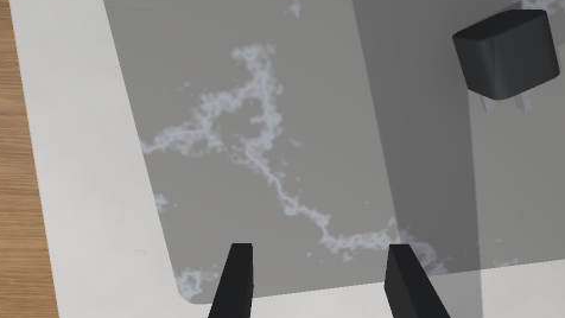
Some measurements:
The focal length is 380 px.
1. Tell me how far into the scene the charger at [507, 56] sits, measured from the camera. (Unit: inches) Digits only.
7.4
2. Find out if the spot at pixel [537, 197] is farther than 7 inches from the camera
Yes
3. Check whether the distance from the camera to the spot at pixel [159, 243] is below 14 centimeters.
No
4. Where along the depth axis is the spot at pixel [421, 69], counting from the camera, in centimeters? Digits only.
23.0
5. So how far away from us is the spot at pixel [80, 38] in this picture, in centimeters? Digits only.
22.2
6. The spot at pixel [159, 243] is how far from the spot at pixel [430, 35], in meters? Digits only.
0.224
